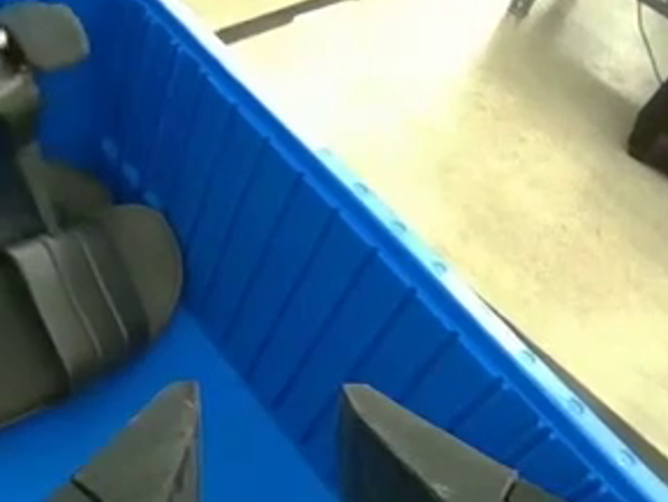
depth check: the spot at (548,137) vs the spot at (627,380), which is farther The spot at (548,137).
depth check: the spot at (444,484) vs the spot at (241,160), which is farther The spot at (241,160).
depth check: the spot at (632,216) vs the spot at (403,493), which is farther The spot at (632,216).
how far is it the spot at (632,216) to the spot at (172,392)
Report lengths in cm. About 255.7 centimeters.
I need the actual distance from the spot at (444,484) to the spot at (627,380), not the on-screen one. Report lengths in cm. About 206.9 centimeters.
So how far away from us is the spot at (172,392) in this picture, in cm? About 9.8 centimeters.
